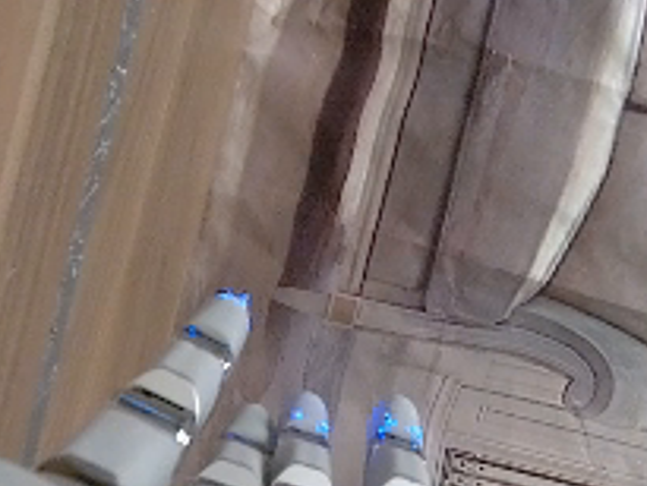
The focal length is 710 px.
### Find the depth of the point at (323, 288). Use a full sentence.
Looking through the camera, the point at (323, 288) is about 58.6 cm away.

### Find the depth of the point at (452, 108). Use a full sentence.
Looking through the camera, the point at (452, 108) is about 59.5 cm away.

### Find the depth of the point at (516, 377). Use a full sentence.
Looking through the camera, the point at (516, 377) is about 62.1 cm away.

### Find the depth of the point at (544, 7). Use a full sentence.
Looking through the camera, the point at (544, 7) is about 60.3 cm away.

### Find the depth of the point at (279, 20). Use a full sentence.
Looking through the camera, the point at (279, 20) is about 65.0 cm away.

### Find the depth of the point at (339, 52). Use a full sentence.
Looking through the camera, the point at (339, 52) is about 63.3 cm away.

